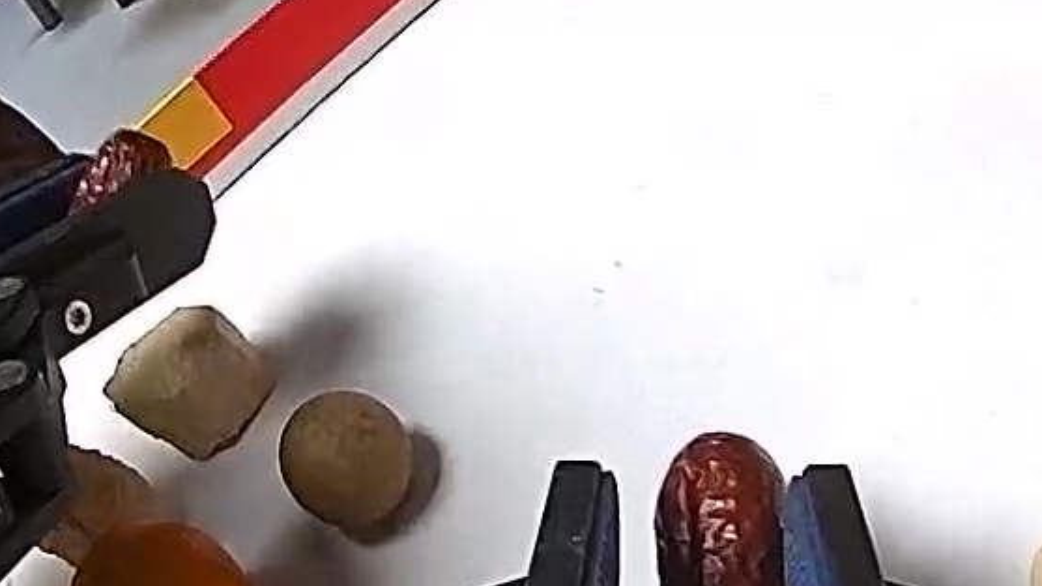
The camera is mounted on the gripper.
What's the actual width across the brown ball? 2.3 centimetres
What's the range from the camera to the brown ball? 17.3 centimetres
